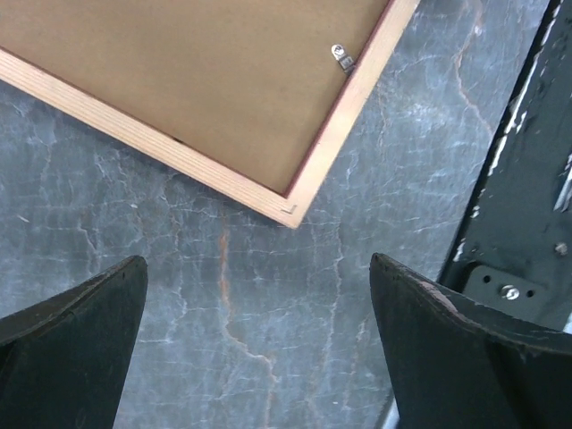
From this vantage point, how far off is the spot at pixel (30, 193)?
Roughly 24.1 centimeters
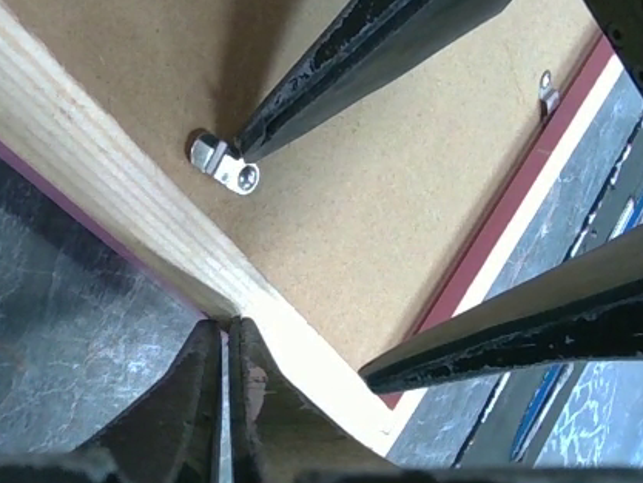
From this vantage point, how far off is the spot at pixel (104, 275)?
Roughly 13.9 centimeters
